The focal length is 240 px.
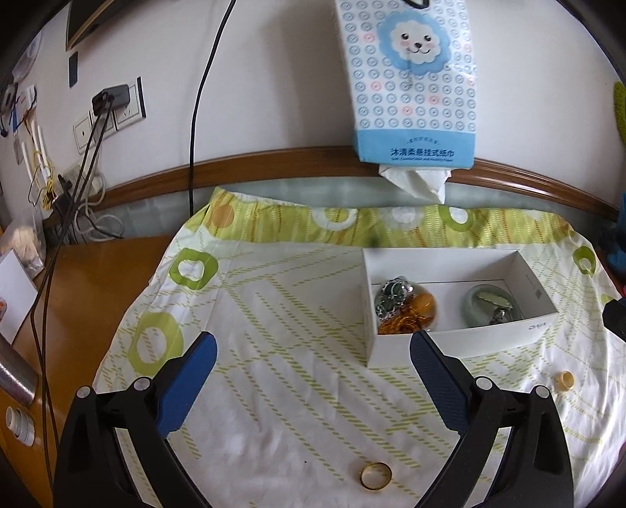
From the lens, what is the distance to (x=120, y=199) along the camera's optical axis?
353 millimetres

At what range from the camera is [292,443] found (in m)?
0.129

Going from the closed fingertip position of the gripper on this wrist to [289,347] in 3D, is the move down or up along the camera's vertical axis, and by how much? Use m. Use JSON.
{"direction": "down", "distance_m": 0.032}

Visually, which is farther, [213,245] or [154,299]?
[213,245]

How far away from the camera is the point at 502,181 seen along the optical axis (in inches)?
10.54

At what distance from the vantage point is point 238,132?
312 mm

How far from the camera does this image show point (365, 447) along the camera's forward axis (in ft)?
0.406

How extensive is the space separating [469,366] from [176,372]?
201 mm

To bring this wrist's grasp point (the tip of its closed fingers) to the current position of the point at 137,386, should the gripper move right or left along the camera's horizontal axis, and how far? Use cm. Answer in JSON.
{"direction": "left", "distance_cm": 6.1}

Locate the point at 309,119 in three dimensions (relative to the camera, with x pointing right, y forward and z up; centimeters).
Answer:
(-0.7, 29.7, 20.6)

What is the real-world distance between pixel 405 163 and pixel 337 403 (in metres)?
0.254

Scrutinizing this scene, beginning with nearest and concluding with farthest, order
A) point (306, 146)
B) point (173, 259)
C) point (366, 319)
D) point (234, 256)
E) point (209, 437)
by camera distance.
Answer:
point (209, 437), point (366, 319), point (173, 259), point (234, 256), point (306, 146)

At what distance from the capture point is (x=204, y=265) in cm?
26.4

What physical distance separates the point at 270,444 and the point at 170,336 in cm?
13.0

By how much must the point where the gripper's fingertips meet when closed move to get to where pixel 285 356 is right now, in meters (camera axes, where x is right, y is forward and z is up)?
(-0.023, 0.052, -0.038)

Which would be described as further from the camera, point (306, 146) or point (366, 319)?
point (306, 146)

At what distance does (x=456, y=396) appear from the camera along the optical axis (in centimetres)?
6.4

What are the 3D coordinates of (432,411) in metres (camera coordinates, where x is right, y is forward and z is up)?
(0.085, 0.135, -0.105)

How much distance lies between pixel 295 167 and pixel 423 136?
171 mm

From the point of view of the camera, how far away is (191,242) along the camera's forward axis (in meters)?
0.274

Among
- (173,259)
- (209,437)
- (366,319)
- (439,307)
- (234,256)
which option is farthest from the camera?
(234,256)

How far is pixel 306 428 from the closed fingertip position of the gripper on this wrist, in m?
0.077

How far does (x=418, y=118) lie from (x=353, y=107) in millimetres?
71

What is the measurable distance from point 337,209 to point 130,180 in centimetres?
41.2

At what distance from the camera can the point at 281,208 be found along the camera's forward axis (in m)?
0.342

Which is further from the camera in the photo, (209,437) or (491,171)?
(491,171)

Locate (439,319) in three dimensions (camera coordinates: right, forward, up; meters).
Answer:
(0.114, 0.196, -0.049)
